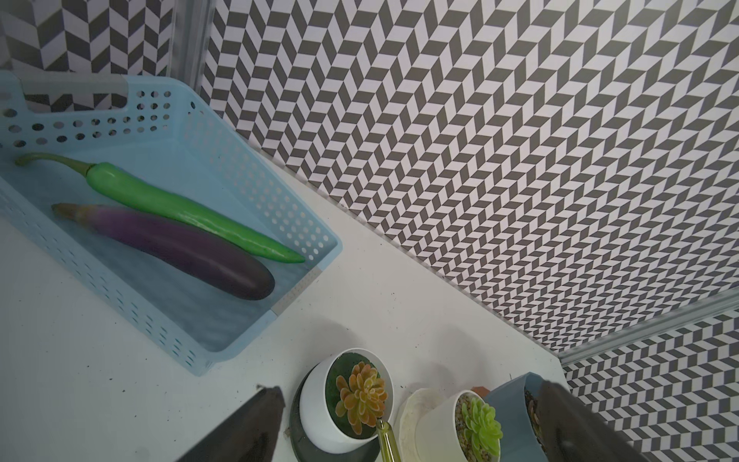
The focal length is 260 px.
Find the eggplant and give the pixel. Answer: column 187, row 253
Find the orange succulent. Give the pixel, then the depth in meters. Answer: column 362, row 395, 0.286 m
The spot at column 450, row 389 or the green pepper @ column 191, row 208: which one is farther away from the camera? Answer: Probably the spot at column 450, row 389.
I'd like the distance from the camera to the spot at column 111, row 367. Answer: Estimated at 0.238 m.
